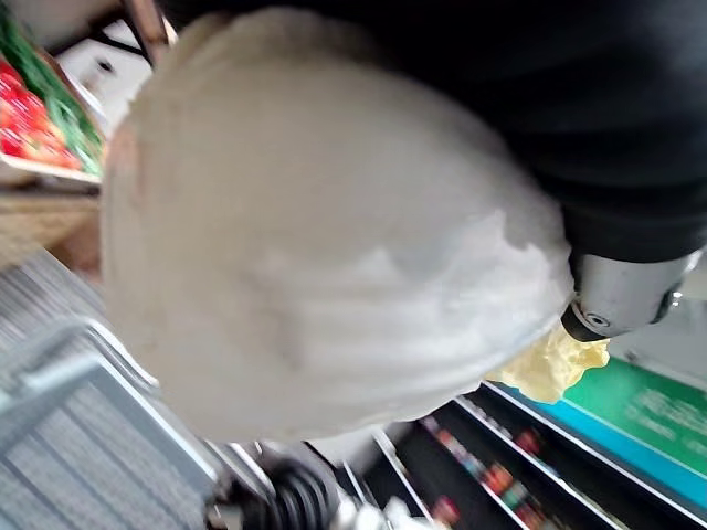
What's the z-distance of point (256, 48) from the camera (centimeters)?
6.0 centimeters.
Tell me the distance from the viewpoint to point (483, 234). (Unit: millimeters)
67 millimeters.
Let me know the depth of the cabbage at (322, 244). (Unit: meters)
0.064 meters.
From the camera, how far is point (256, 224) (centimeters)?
6.6 centimeters.
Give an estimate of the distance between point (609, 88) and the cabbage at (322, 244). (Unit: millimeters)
49 millimeters.
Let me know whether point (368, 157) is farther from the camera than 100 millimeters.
No.
